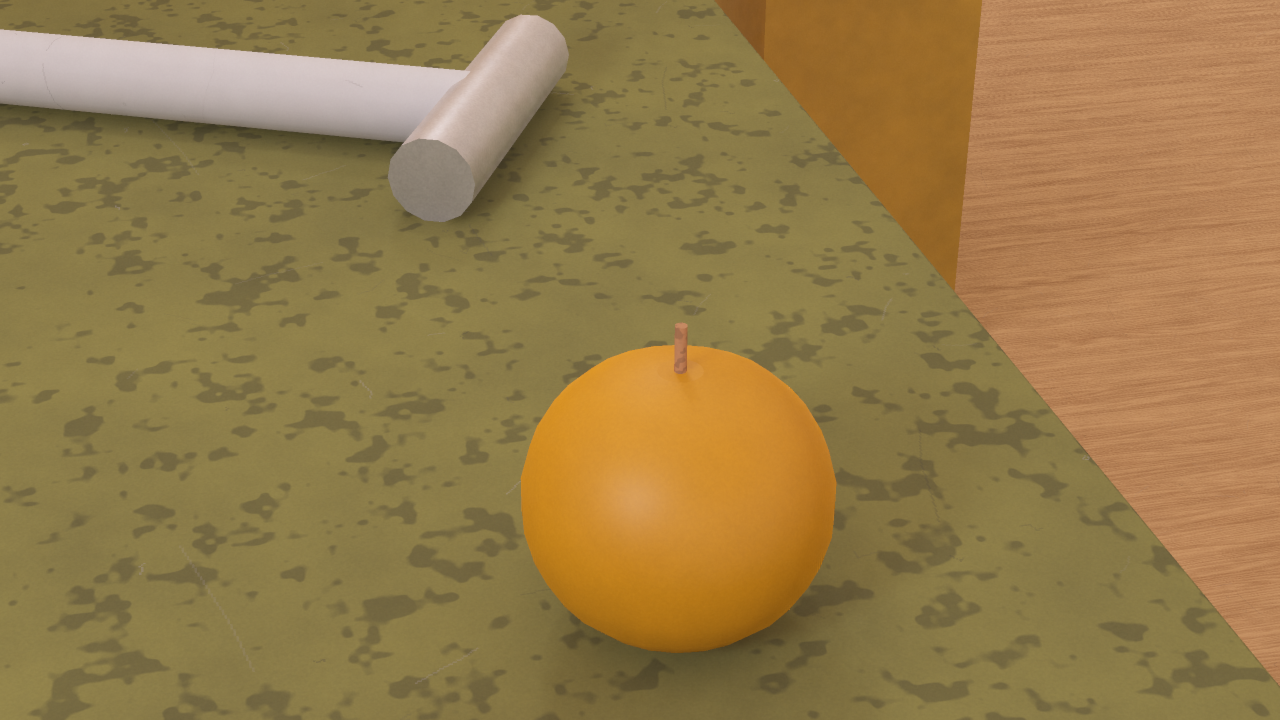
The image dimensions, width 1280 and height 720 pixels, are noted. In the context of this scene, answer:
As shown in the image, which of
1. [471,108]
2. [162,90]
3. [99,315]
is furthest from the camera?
[162,90]

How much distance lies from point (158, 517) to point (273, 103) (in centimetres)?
21.5

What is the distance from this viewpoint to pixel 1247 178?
239.4 centimetres

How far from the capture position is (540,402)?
1.618 ft

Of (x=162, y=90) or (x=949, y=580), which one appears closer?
(x=949, y=580)

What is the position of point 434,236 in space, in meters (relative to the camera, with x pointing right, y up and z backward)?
(-0.060, 0.036, -0.576)

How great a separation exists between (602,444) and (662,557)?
25mm

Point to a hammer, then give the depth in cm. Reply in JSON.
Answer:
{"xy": [312, 98], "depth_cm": 62.3}

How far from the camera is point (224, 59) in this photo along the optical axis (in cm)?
63.2

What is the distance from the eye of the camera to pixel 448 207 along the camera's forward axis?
0.581 metres

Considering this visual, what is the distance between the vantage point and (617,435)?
376mm

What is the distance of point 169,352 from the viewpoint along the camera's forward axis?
0.514m

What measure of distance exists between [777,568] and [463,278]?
19.9 centimetres

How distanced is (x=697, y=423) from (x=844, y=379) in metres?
0.135

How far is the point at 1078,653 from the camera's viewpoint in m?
0.406

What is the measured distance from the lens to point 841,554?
1.431ft

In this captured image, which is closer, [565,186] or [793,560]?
[793,560]

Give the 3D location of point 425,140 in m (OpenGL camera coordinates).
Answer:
(-0.063, 0.064, -0.572)
